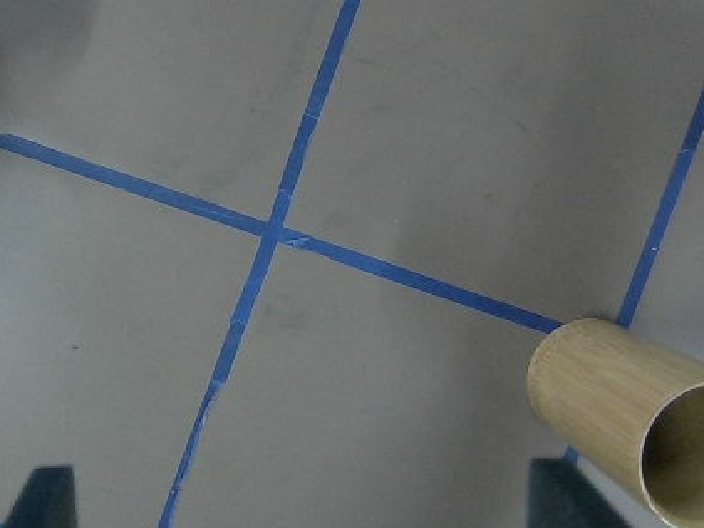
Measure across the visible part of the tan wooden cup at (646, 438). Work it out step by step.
Real span ≈ 7.8 cm
Endpoints: (623, 486), (688, 357)
Apparent span = √((688 - 623)² + (486 - 357)²) = 144 px
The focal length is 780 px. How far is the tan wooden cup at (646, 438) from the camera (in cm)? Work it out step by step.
Depth = focal length × real span / apparent span = 780 × 7.8 / 144 = 42.2 cm
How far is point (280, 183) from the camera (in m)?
0.491
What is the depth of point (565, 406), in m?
0.450
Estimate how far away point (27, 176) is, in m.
0.484
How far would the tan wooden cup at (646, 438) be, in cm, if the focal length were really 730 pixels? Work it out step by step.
Depth = focal length × real span / apparent span = 730 × 7.8 / 144 = 39.5 cm
